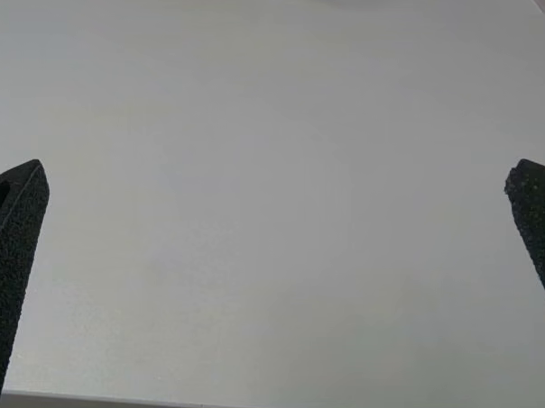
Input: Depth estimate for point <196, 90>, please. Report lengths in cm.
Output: I'd estimate 35.0cm.
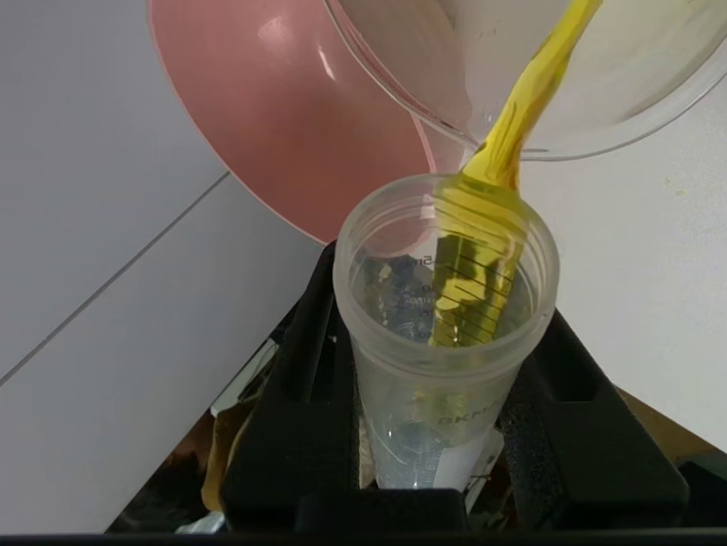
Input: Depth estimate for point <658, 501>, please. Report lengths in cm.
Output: I'd estimate 6.2cm.
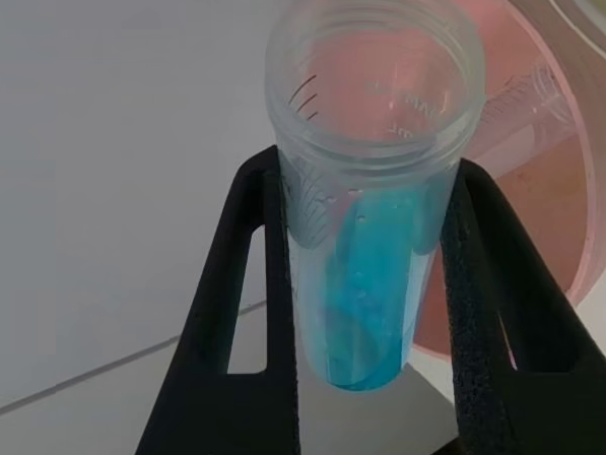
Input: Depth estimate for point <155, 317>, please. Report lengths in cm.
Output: I'd estimate 38.0cm.
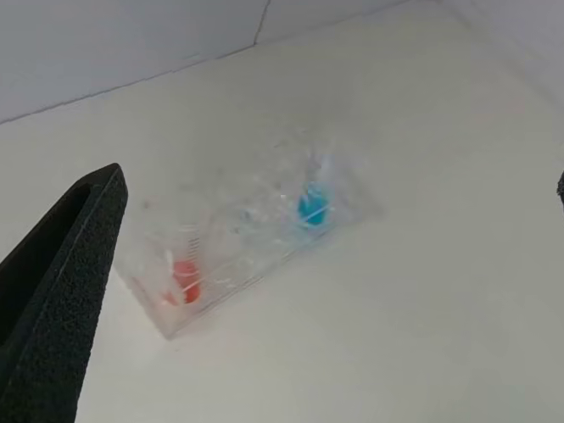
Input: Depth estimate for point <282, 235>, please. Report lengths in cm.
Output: I'd estimate 54.5cm.
